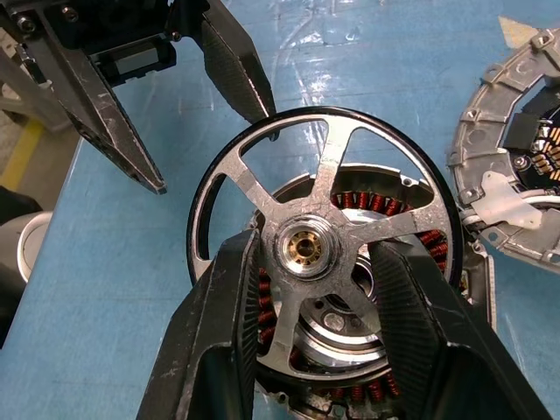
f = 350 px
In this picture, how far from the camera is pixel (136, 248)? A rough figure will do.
19 centimetres.
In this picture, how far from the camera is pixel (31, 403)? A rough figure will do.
16 centimetres.
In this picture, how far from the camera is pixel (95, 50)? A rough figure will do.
14 centimetres.
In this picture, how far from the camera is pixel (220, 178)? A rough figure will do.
10 centimetres.
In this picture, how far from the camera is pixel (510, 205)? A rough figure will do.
11 centimetres.
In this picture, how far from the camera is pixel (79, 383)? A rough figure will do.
16 centimetres.
